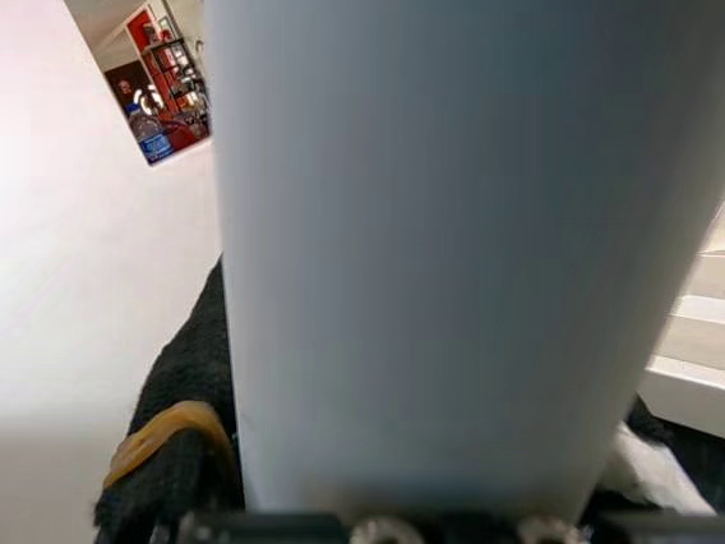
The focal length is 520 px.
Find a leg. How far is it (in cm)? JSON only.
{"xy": [444, 212], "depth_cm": 4.8}
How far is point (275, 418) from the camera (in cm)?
6.6
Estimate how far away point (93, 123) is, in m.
0.836
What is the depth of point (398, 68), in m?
0.044
